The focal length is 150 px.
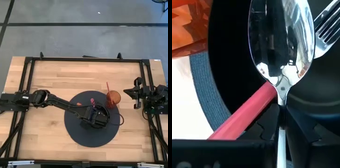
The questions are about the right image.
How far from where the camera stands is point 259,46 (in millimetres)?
101

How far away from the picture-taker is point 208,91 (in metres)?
0.246

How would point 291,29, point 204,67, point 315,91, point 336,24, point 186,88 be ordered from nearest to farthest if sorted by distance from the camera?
1. point 291,29
2. point 336,24
3. point 315,91
4. point 204,67
5. point 186,88

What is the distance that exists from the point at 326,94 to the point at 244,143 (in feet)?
0.461

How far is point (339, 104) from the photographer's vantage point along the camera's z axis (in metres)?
0.149

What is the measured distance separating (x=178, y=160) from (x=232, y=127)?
5.9cm

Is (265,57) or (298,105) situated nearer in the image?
(265,57)

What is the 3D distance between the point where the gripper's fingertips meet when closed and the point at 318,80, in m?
0.069

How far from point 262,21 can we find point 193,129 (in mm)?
266

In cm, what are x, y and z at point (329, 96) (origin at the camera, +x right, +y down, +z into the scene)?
(7.7, 1.3, 15.2)

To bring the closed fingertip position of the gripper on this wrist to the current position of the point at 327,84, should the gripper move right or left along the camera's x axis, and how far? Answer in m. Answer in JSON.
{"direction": "right", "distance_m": 0.055}

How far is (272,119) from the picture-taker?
77 mm

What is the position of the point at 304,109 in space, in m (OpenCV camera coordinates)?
(0.055, 0.029, 0.168)

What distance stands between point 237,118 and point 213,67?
6.0cm

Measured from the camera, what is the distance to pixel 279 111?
0.295ft

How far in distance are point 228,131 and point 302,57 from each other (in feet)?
0.216

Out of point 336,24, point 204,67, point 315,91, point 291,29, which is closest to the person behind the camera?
point 291,29

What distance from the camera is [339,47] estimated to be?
0.136 m

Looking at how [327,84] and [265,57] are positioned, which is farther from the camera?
[327,84]

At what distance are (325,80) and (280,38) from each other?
8.1 centimetres

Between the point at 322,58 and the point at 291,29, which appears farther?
the point at 322,58

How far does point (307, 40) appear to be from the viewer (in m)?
0.094

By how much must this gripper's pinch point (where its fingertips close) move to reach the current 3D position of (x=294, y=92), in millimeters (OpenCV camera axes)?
(26, -10, 62)

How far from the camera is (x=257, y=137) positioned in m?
0.060

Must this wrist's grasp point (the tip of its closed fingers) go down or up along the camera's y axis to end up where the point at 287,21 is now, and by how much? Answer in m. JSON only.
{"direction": "up", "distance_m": 0.059}

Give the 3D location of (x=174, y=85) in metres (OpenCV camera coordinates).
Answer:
(-0.148, 0.002, 0.288)

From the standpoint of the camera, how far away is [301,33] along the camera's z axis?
3.70 inches
